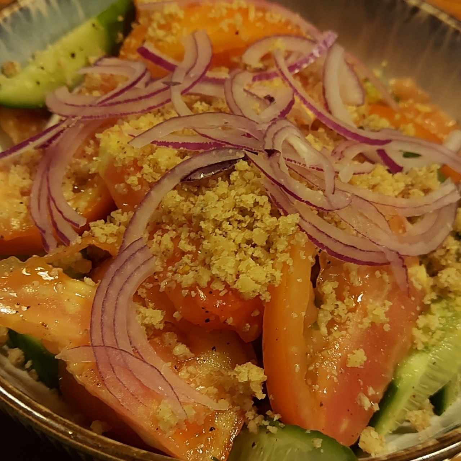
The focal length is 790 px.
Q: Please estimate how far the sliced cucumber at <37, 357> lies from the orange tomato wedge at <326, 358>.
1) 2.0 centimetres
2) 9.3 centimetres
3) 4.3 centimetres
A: 2) 9.3 centimetres
